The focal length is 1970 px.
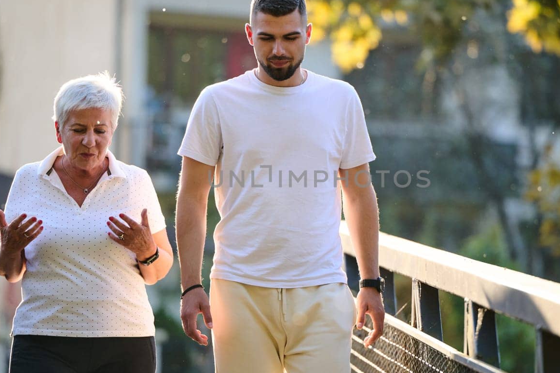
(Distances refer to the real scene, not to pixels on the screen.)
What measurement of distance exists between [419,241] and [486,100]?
12.3 feet

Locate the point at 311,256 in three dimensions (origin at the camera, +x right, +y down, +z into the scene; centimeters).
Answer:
(8, 17, 487)

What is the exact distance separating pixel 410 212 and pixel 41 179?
2525 centimetres

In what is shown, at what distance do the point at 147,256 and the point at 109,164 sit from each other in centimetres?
36

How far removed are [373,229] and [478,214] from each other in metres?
25.8

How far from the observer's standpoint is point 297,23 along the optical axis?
4.80m

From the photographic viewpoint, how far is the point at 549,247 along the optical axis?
29777mm

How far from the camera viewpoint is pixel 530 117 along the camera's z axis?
31861 mm

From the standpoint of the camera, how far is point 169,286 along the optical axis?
78.3ft

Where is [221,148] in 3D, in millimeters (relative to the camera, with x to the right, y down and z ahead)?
(-149, -97, 4992)

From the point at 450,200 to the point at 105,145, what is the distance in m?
25.9

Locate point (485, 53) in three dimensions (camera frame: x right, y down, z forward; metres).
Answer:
(3.20, -2.07, 30.58)

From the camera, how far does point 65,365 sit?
489cm

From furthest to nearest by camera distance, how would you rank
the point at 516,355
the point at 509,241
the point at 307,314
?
the point at 509,241, the point at 516,355, the point at 307,314

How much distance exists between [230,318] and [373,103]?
86.8 feet

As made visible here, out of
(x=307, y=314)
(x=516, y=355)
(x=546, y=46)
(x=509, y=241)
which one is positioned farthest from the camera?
(x=509, y=241)

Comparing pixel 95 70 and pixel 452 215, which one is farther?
pixel 452 215

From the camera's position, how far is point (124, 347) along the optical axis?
5022mm

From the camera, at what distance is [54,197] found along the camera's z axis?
16.6ft

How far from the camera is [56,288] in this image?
493cm

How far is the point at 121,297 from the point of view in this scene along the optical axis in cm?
503

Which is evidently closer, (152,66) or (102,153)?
(102,153)

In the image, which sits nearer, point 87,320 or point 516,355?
point 87,320
